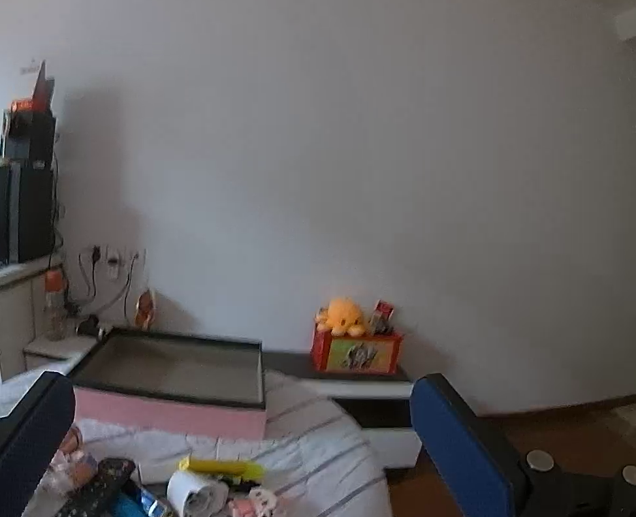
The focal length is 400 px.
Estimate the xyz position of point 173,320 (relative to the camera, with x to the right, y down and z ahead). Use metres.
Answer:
(-0.595, 0.262, 1.583)

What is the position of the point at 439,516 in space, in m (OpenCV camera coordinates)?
(0.496, 0.928, 1.217)

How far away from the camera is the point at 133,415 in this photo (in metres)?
0.457

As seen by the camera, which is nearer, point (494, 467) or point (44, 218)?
point (494, 467)

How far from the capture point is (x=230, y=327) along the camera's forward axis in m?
1.627

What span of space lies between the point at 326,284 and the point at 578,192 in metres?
1.513

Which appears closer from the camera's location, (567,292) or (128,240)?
(128,240)

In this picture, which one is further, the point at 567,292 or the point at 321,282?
the point at 567,292

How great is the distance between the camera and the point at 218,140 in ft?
5.028

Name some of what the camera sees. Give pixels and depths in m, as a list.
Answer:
- small pink toy (258,506): 0.336 m
- black remote (83,506): 0.274 m
- pink open box (175,413): 0.466 m

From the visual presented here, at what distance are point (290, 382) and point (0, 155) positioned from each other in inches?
52.72

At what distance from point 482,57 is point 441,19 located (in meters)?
0.269

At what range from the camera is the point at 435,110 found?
1679 mm

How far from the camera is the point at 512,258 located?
1830mm

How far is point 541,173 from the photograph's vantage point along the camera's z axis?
1.815m

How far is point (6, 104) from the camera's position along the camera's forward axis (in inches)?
52.62

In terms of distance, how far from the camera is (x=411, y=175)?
5.544 ft

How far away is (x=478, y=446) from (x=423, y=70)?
6.103 ft
